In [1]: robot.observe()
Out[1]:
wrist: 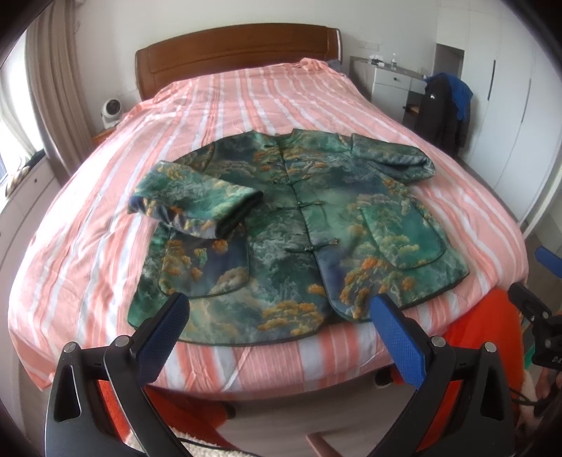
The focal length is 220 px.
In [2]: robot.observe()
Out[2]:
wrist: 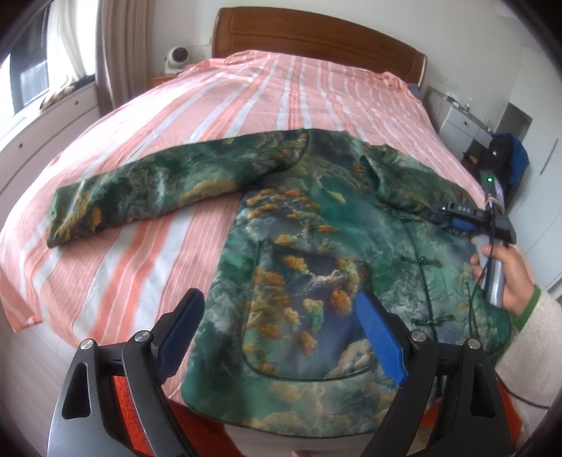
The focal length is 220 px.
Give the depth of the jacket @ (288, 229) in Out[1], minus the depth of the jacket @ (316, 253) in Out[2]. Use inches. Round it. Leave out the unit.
4

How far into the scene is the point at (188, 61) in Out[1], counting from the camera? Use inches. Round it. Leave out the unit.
53

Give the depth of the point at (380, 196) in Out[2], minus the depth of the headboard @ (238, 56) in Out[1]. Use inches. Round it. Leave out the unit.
-41

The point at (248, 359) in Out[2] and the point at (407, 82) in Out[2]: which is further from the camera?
point at (407, 82) in Out[2]

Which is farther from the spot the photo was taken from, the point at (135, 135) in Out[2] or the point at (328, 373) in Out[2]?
point at (135, 135) in Out[2]

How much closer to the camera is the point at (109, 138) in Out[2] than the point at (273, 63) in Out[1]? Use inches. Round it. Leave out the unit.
43

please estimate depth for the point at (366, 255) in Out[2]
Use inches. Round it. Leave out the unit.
11

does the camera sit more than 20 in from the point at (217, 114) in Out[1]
yes

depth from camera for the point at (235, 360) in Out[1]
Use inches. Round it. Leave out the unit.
10

